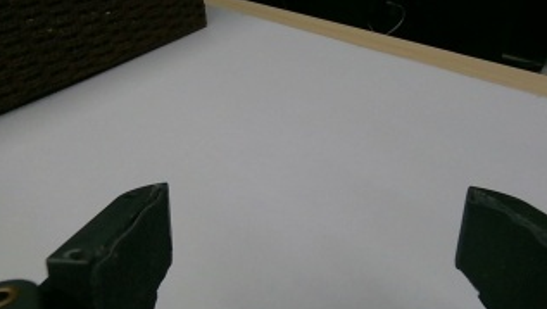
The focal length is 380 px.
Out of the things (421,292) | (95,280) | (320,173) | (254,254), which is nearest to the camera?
(95,280)

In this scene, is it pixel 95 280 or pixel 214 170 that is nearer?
pixel 95 280

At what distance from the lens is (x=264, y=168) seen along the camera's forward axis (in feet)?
0.983

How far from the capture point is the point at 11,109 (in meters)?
0.387

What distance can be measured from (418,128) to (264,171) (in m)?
0.142

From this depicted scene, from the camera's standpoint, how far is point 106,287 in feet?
0.217

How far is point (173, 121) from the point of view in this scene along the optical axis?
1.178ft

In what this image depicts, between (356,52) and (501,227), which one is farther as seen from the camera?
(356,52)

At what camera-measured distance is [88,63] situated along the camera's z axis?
42.4 cm

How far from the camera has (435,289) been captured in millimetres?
210

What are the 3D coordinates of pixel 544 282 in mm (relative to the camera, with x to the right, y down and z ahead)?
(52, 24, 69)

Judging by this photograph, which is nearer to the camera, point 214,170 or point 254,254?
point 254,254

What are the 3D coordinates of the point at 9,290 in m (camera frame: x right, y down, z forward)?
(-0.044, 0.023, 0.062)

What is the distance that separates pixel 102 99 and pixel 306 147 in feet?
0.749

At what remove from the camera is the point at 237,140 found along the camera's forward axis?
0.330 meters

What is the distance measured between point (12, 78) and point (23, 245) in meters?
0.201

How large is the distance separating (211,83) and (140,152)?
124mm

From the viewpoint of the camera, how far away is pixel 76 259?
0.206 ft

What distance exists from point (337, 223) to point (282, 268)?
5.1 cm

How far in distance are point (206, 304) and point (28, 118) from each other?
293mm

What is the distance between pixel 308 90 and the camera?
0.388m

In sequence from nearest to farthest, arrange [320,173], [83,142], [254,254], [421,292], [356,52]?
[421,292], [254,254], [320,173], [83,142], [356,52]

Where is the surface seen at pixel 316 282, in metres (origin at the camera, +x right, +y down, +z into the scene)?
(0.026, 0.076, 0.219)
